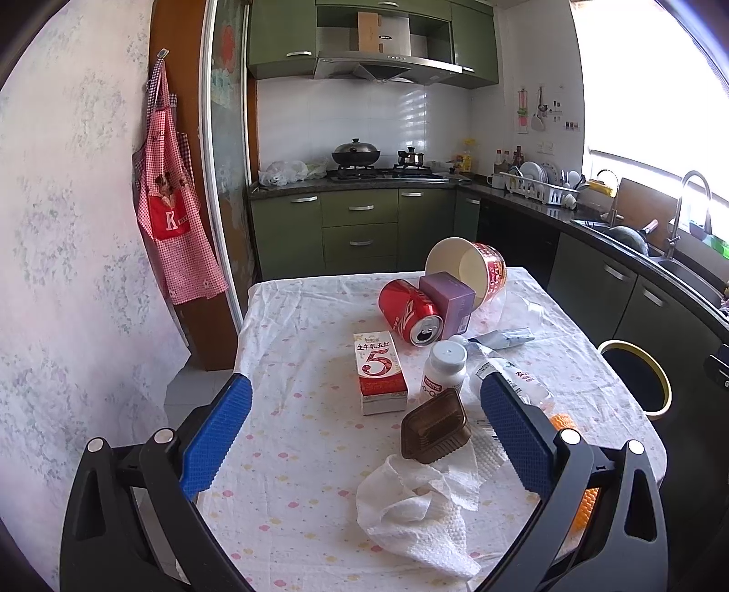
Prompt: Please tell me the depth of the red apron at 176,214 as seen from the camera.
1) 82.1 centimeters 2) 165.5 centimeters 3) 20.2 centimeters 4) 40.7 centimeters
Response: 1

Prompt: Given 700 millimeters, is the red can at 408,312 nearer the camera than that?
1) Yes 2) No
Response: 1

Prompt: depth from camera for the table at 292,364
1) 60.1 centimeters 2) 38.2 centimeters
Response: 2

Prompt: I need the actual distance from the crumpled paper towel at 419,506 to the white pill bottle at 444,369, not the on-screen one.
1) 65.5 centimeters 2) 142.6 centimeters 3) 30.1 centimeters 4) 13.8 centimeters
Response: 4

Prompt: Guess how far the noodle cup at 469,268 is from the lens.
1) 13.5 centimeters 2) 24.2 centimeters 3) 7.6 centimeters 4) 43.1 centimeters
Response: 4

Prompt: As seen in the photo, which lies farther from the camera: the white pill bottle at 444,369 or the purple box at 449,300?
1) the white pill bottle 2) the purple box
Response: 2

